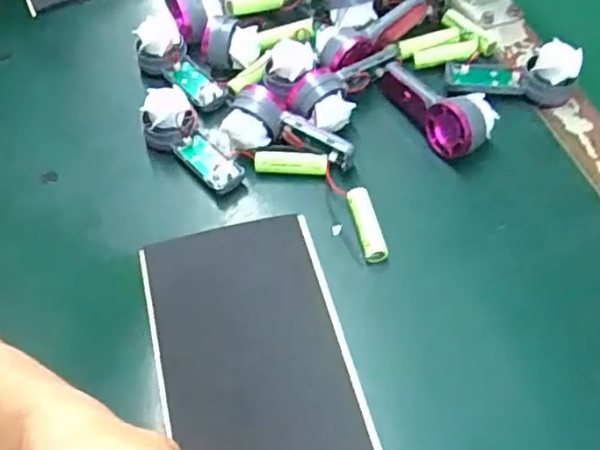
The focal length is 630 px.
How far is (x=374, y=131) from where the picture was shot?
0.457m

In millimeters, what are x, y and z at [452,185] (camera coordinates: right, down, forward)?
(104, -27, 427)

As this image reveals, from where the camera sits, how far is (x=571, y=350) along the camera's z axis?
355 millimetres

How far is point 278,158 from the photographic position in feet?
1.412

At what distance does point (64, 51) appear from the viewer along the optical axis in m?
0.521

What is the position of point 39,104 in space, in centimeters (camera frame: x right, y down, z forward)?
(-20.1, -9.3, 48.1)

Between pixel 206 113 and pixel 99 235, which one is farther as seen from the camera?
pixel 206 113

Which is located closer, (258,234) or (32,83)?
(258,234)

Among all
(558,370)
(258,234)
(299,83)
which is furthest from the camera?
(299,83)

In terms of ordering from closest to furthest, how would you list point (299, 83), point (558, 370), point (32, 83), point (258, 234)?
point (558, 370)
point (258, 234)
point (299, 83)
point (32, 83)

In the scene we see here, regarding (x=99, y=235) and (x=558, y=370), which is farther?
(x=99, y=235)

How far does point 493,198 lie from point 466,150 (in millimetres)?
37

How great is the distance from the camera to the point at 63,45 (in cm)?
52.7

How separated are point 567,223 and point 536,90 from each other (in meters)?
0.110

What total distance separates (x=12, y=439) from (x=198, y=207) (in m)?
0.231

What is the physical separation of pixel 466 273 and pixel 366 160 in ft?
0.362

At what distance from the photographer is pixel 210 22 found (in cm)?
47.7

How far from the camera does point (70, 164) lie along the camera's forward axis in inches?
17.58

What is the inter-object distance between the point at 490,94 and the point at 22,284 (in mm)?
357

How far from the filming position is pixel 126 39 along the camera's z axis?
20.58 inches

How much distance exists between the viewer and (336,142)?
420mm

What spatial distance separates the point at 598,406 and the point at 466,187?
0.158m

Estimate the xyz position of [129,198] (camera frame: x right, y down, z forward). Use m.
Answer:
(-0.120, -0.019, 0.438)
